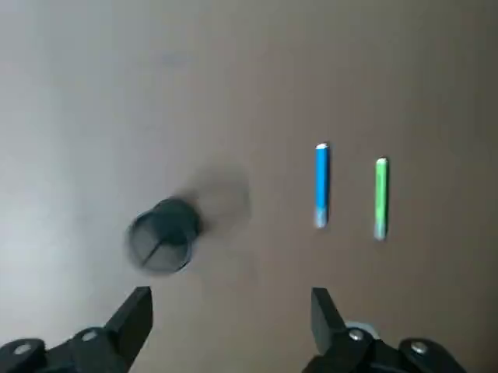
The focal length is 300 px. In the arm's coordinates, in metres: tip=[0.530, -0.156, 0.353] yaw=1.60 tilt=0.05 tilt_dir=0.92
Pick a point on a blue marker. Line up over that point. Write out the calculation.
Blue marker: at (322, 148)
Spot straight below the gripper: (237, 190)
Gap right in the image ≈ 0.141 m
Gap up in the image ≈ 0.067 m
Image right, in the arm's axes = (cos(yaw), sin(yaw)) = (cos(1.60), sin(1.60)) = (-0.029, 1.000)
Image up, in the arm's axes = (-sin(yaw), cos(yaw)) = (-1.000, -0.029)
Move = gap right × image right + gap up × image up = 0.141 × (-0.029, 1.000) + 0.067 × (-1.000, -0.029) = (-0.071, 0.139) m
Goal = tip + move = (0.530, -0.156) + (-0.071, 0.139) = (0.459, -0.017) m
Distance to move = √((-0.071)² + 0.139²) = 0.156 m
Lined up to begin with (within 0.02 m)? 0.156 ≥ 0.02, so no
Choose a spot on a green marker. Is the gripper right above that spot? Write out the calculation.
Green marker: at (383, 163)
Spot straight below the gripper: (237, 190)
Gap right in the image ≈ 0.242 m
Gap up in the image ≈ 0.041 m
Image right, in the arm's axes = (cos(yaw), sin(yaw)) = (cos(1.60), sin(1.60)) = (-0.029, 1.000)
Image up, in the arm's axes = (-sin(yaw), cos(yaw)) = (-1.000, -0.029)
Move = gap right × image right + gap up × image up = 0.242 × (-0.029, 1.000) + 0.041 × (-1.000, -0.029) = (-0.048, 0.241) m
Goal = tip + move = (0.530, -0.156) + (-0.048, 0.241) = (0.482, 0.085) m
Distance to move = √((-0.048)² + 0.241²) = 0.246 m
Lined up (within 0.02 m)? 0.246 ≥ 0.02, so no
